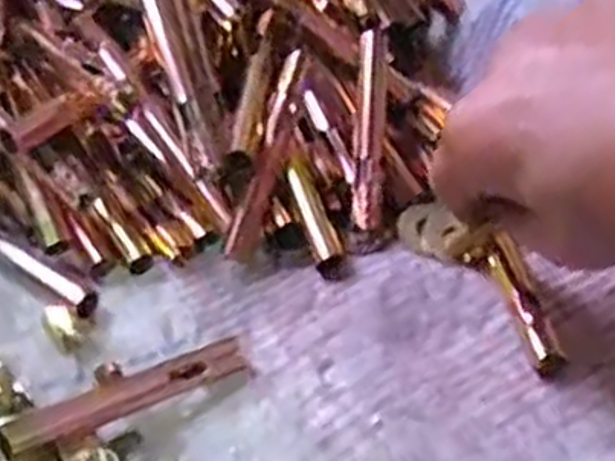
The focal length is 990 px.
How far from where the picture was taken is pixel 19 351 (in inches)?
13.29

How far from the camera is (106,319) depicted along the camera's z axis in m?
0.35

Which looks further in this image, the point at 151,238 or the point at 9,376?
the point at 151,238

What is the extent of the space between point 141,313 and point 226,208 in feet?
0.18

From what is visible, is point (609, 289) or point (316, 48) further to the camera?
point (316, 48)

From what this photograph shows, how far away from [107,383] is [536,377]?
0.14 meters

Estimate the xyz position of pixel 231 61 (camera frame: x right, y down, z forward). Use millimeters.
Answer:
(-31, -68, 401)

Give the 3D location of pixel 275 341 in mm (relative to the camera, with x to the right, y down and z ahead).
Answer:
(-11, 38, 343)

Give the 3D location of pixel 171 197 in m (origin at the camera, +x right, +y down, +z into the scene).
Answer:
(-0.053, -0.013, 0.389)

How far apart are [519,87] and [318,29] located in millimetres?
154

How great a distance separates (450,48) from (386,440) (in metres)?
0.21

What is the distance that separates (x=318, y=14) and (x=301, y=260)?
108 millimetres

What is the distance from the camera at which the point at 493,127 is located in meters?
0.27

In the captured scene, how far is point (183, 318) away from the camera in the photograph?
35.2 cm

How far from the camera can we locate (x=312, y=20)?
40.9 cm

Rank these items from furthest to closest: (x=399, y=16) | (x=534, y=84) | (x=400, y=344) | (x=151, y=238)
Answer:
(x=399, y=16) → (x=151, y=238) → (x=400, y=344) → (x=534, y=84)

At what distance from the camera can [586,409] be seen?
31.9 cm

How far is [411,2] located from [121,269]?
0.572ft

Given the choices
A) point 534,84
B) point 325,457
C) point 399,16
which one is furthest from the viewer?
point 399,16

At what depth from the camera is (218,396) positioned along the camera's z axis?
0.33m

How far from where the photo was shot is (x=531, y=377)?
1.085 ft

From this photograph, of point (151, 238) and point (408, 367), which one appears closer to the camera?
point (408, 367)

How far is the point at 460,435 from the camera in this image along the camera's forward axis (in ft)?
1.01
